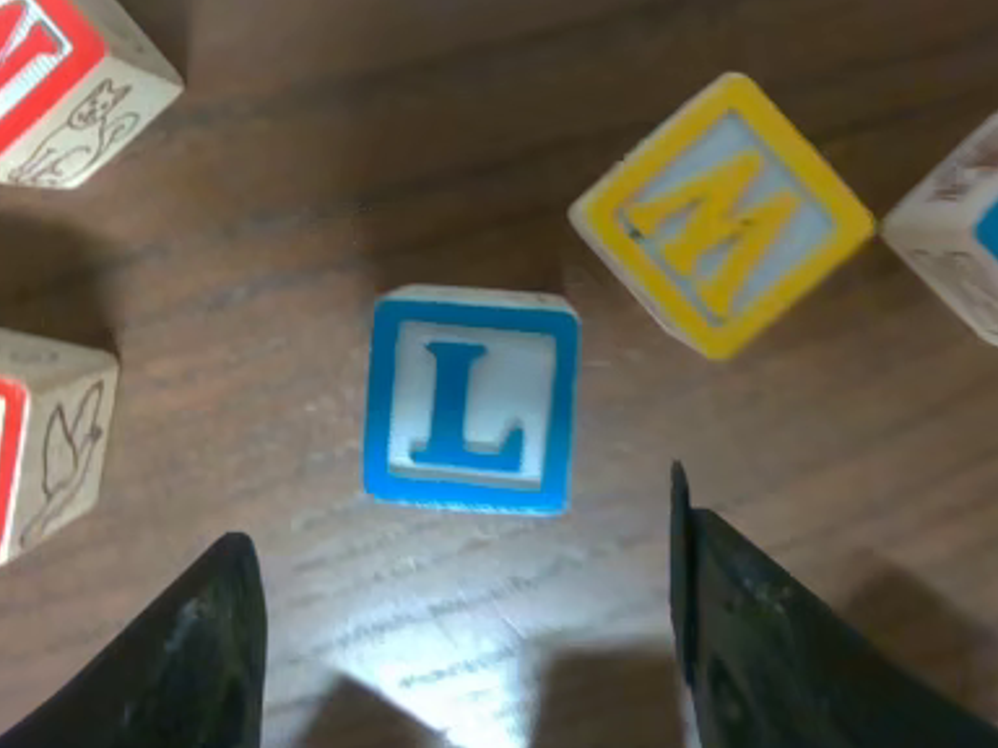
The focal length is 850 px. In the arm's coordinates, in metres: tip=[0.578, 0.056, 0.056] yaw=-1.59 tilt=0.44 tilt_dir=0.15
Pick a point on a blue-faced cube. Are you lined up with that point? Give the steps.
Blue-faced cube: at (471, 346)
Where the gripper would land: (464, 534)
Gap right in the image ≈ 0.000 m
Gap up in the image ≈ 0.027 m
Image right, in the arm's axes = (cos(yaw), sin(yaw)) = (cos(-1.59), sin(-1.59)) = (-0.019, -1.000)
Image up, in the arm's axes = (-sin(yaw), cos(yaw)) = (1.000, -0.019)
Move = gap right × image right + gap up × image up = 0.000 × (-0.019, -1.000) + 0.027 × (1.000, -0.019) = (0.027, -0.001) m
Target = tip + move = (0.578, 0.056) + (0.027, -0.001) = (0.605, 0.055) m
Length of the move = √(0.027² + (-0.001)²) = 0.027 m
Lined up (within 0.02 m)? 0.027 ≥ 0.02, so no
